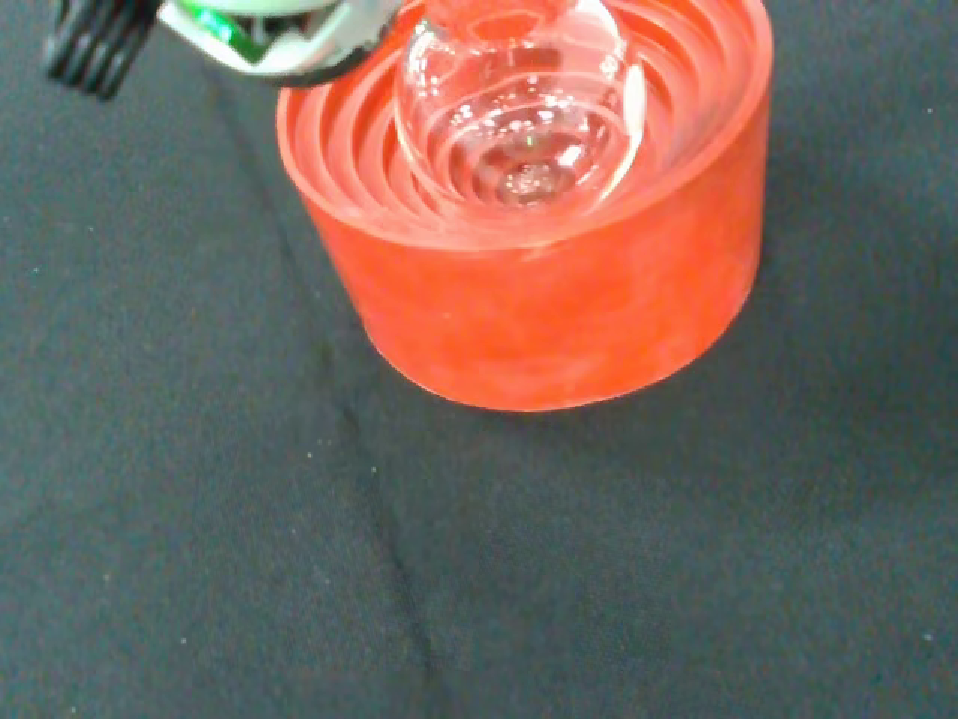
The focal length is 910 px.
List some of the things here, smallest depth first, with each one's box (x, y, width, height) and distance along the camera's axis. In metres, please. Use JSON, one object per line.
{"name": "red flask stand", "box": [277, 0, 497, 412], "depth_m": 0.161}
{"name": "clear glass flask", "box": [395, 0, 250, 214], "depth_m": 0.170}

